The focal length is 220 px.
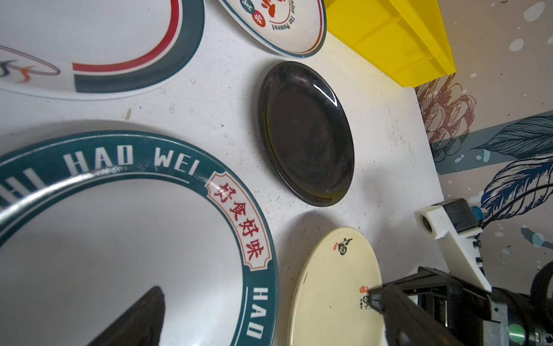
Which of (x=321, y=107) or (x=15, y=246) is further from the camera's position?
(x=321, y=107)

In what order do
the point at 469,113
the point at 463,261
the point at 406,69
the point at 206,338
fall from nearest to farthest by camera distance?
the point at 206,338 → the point at 463,261 → the point at 406,69 → the point at 469,113

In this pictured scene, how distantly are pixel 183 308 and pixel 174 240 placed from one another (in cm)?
4.1

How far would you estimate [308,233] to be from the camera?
23.2 centimetres

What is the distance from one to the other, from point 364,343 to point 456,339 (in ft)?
0.70

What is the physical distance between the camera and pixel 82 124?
0.13 m

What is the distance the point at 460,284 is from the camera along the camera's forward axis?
0.771 feet

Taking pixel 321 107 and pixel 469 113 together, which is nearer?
pixel 321 107

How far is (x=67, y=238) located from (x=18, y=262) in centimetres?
1.8

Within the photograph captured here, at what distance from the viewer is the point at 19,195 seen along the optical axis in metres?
0.10

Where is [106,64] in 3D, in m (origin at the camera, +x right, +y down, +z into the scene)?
(-0.104, -0.062, 0.133)

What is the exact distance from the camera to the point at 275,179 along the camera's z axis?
0.708 ft

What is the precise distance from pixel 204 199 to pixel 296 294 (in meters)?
0.10

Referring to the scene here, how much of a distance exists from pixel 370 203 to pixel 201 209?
256mm

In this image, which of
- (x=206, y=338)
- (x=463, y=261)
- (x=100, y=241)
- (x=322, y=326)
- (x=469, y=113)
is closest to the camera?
(x=100, y=241)

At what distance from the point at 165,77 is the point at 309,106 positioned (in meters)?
0.17

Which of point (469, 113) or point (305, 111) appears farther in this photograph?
point (469, 113)

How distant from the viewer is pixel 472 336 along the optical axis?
21.5 centimetres

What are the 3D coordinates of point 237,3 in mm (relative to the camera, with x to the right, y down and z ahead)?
(-39, -158, 220)

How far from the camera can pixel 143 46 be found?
150 millimetres

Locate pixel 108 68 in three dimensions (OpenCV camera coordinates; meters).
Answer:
(-0.102, -0.059, 0.133)

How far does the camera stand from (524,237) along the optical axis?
523mm

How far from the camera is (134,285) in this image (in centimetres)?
12.7
